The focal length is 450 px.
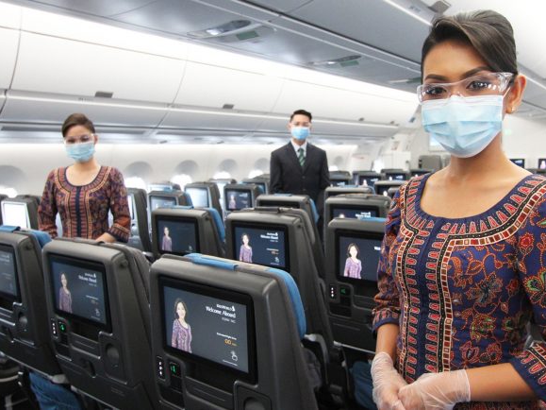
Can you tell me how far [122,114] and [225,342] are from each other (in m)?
5.20

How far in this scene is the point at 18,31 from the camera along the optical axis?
4421 mm

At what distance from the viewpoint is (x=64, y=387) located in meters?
2.41

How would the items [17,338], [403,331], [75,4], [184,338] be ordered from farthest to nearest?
[75,4] → [17,338] → [184,338] → [403,331]

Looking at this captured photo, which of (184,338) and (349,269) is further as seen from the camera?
(349,269)

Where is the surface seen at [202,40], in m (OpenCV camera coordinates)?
(-0.62, -1.46, 3.97)

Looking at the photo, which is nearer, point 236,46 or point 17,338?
point 17,338

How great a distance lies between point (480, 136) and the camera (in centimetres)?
117

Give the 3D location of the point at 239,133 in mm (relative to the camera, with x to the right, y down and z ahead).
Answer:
(-655, -1382, 8667)

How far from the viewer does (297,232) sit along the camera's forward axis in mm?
2583

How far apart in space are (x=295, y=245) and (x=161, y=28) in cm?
216

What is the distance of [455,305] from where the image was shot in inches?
42.9

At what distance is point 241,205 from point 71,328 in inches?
166

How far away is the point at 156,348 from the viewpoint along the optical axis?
1.74 m

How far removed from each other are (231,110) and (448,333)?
6.83 meters

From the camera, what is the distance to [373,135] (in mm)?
13173

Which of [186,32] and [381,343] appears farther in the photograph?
[186,32]

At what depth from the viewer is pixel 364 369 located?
2641 millimetres

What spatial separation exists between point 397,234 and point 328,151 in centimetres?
1328

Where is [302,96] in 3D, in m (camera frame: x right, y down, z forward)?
(0.57, -2.09, 8.61)

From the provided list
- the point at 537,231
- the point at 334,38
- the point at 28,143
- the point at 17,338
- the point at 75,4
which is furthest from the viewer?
the point at 28,143

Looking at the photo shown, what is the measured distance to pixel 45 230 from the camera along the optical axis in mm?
3442

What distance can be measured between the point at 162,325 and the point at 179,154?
7785mm
